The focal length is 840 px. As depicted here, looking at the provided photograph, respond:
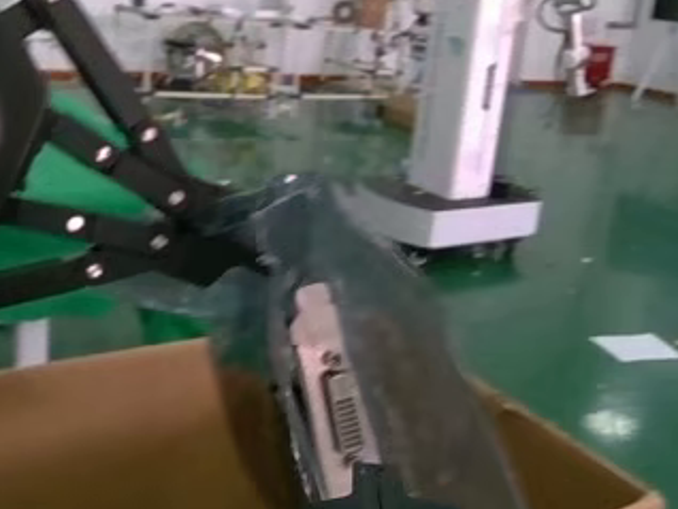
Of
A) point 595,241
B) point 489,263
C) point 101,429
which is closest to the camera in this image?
point 101,429

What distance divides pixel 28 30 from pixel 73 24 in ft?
0.04

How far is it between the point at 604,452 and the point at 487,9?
1.65 meters

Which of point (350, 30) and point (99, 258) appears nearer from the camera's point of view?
point (99, 258)

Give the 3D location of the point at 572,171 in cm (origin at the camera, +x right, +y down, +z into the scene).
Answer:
(140.4, -50.4, 502.1)

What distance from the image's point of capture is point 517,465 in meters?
0.49

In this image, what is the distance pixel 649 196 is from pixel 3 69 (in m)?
4.74

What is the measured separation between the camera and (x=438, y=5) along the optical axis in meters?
3.14

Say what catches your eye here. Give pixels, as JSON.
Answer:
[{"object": "graphics card", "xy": [329, 409]}]

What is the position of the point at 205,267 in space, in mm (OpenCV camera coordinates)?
(-44, 4, 278)

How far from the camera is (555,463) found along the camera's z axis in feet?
1.52

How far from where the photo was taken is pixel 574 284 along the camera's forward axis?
10.560 feet

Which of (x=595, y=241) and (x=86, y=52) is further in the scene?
(x=595, y=241)

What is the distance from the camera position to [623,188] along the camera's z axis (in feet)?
15.50

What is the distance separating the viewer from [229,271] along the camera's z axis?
0.28 m

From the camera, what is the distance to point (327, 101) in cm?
645.0

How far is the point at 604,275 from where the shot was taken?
3.36 m

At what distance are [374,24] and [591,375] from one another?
12.664ft
